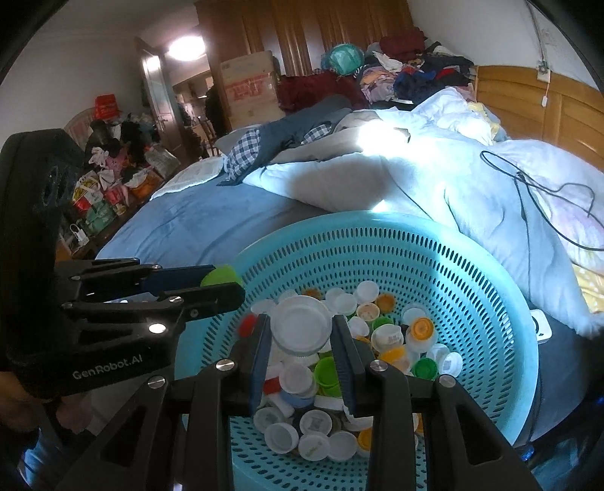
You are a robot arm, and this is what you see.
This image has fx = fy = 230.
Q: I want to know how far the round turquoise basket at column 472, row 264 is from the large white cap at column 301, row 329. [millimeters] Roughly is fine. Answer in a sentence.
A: The direct distance between the round turquoise basket at column 472, row 264 and the large white cap at column 301, row 329 works out to 236 millimeters.
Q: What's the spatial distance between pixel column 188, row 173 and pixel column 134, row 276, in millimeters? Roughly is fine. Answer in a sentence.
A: Between pixel column 188, row 173 and pixel column 134, row 276, the distance is 1192 millimeters.
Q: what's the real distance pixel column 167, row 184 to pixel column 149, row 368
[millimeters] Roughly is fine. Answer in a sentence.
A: Pixel column 167, row 184 and pixel column 149, row 368 sit about 1259 millimeters from each other.
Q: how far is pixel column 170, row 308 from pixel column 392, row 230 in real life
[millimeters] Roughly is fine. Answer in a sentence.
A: Measured in 3D, the distance from pixel column 392, row 230 to pixel column 170, row 308 is 289 millimeters.
